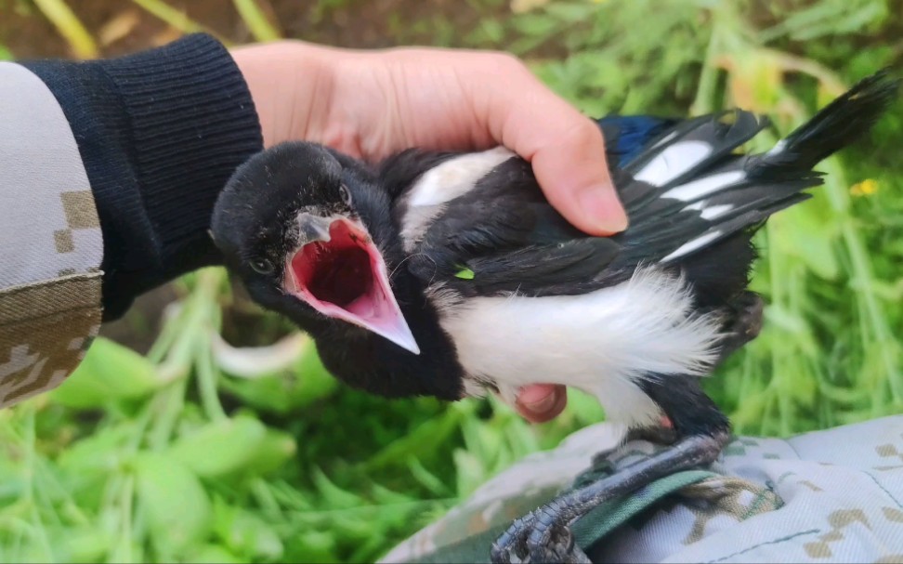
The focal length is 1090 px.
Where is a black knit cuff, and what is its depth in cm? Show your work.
Position in the image: (157, 154)
Edges: (118, 316), (165, 45)
Size in the image = √((165 - 118)² + (316 - 45)²) = 275 px
Physical size ≈ 8.5 cm
Depth = focal length · physical size / size in the image = 1090 · 8.5 / 275 = 33.7 cm
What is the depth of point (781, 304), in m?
0.405
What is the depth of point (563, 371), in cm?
29.5
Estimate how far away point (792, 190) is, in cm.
29.6
